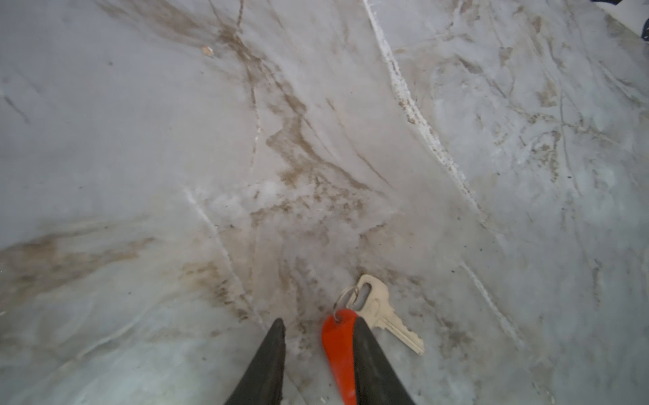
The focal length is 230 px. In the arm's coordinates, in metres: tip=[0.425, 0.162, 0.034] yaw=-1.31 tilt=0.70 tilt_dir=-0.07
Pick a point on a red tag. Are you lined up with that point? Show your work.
Red tag: pixel (336, 331)
Going straight down, the gripper lands at: (307, 317)
Error right in the image ≈ 0.013 m
Error up in the image ≈ -0.005 m
Image right, in the arm's axes = (cos(yaw), sin(yaw)) = (cos(-1.31), sin(-1.31)) = (0.258, -0.966)
Image up, in the arm's axes = (-sin(yaw), cos(yaw)) = (0.966, 0.258)
Move = error right · image right + error up · image up = 0.013 · (0.258, -0.966) + (-0.005) · (0.966, 0.258) = (-0.001, -0.014) m
Goal = tip + move = (0.425, 0.162) + (-0.001, -0.014) = (0.424, 0.148) m
Distance to move = √((-0.001)² + (-0.014)²) = 0.014 m
Lined up (within 0.02 m)? 0.014 < 0.02, so yes
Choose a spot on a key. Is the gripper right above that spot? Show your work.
Key: pixel (377, 311)
Going straight down, the gripper lands at: (307, 317)
Error right in the image ≈ 0.038 m
Error up in the image ≈ 0.000 m
Image right, in the arm's axes = (cos(yaw), sin(yaw)) = (cos(-1.31), sin(-1.31)) = (0.258, -0.966)
Image up, in the arm's axes = (-sin(yaw), cos(yaw)) = (0.966, 0.258)
Move = error right · image right + error up · image up = 0.038 · (0.258, -0.966) + 0.000 · (0.966, 0.258) = (0.010, -0.037) m
Goal = tip + move = (0.425, 0.162) + (0.010, -0.037) = (0.435, 0.125) m
Distance to move = √(0.010² + (-0.037)²) = 0.038 m
Lined up (within 0.02 m)? 0.038 ≥ 0.02, so no
